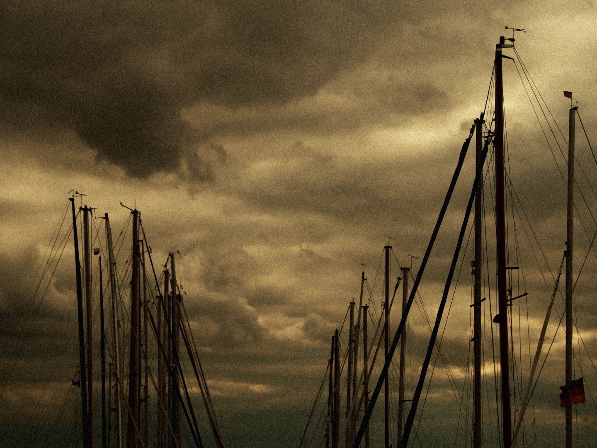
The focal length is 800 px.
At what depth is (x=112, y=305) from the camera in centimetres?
4774

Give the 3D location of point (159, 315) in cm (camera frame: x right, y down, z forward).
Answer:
(-1041, 688, 6048)

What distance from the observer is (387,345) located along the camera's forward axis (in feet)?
169

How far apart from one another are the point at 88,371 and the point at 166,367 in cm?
1424

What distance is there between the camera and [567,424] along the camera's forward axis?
34.2 meters

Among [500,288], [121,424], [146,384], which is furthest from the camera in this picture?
[146,384]

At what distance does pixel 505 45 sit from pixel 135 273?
27.1 m

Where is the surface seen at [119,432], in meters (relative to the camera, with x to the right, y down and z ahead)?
(-9.49, 11.04, 42.86)

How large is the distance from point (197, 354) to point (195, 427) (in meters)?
6.56

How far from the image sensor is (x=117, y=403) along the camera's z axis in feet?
153

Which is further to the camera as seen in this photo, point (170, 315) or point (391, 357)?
point (170, 315)

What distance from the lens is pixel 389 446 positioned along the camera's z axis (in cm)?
5207

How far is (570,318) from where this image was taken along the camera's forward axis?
34.9m

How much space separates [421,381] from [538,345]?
882cm

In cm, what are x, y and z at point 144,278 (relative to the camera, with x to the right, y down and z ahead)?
(-959, 340, 5036)

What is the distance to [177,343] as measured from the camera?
57.4 meters

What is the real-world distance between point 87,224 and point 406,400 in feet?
71.6

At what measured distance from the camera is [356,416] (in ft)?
154

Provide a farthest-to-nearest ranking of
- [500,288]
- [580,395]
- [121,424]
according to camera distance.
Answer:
1. [121,424]
2. [580,395]
3. [500,288]

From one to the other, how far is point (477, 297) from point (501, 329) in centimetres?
585

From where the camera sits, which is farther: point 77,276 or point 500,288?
point 77,276

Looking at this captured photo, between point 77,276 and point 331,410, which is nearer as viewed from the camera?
point 77,276

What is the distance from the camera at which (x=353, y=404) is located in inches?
2050
